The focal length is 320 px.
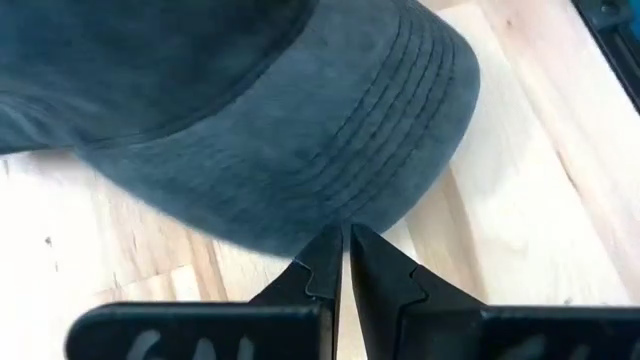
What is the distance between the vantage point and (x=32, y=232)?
138 mm

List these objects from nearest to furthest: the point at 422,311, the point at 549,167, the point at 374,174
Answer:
the point at 422,311 → the point at 374,174 → the point at 549,167

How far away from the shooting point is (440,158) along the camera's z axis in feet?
0.448

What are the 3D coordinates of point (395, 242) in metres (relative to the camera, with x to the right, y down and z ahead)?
(0.032, 0.026, 0.143)

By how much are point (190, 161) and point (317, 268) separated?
80 millimetres

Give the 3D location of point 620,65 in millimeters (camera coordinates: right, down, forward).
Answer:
(154, -61, 166)

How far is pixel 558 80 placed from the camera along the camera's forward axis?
0.164m

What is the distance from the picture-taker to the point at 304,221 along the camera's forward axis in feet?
0.426

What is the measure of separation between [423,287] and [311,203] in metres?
0.071

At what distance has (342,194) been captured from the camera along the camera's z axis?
129 mm

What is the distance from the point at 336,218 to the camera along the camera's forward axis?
13.0 cm

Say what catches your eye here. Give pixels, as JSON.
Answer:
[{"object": "brim", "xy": [346, 223]}]

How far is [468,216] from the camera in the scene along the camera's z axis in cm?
14.6

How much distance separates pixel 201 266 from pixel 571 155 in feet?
0.589

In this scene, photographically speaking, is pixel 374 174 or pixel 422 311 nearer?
pixel 422 311

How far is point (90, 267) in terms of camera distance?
0.446ft

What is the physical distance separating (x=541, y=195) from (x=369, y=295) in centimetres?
11.7

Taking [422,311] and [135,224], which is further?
[135,224]
